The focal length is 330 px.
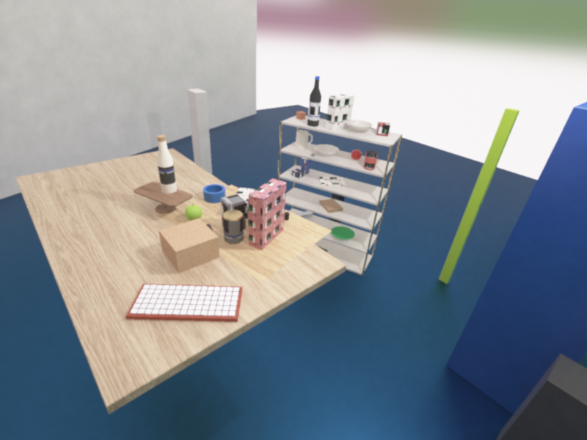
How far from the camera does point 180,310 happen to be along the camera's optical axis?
3.002 feet

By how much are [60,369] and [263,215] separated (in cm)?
144.1

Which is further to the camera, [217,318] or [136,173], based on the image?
[136,173]

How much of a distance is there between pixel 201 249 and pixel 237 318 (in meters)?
0.29

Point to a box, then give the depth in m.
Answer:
[189, 244], 1.053 m

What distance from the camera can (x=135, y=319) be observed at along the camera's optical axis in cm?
89.3

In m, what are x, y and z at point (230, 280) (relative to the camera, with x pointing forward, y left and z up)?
(1.051, 0.204, -0.194)

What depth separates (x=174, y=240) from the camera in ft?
3.50

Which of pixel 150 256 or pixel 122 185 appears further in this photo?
pixel 122 185

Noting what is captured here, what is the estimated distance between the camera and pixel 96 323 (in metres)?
0.88

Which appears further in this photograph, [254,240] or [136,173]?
[136,173]

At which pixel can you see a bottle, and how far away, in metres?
[165,167], 1.298 metres

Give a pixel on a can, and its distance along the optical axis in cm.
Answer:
[233, 226], 117.3 cm

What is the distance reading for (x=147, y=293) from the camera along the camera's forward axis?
3.148 ft

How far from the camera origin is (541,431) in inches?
48.26

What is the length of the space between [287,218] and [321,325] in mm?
938

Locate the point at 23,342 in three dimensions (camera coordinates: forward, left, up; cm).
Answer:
(178.6, 147.3, -66.9)

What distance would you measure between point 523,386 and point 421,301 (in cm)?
78.0

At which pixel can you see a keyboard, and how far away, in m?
(186, 303), 0.935 m

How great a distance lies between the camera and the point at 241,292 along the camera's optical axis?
991 millimetres

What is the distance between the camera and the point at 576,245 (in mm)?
1215
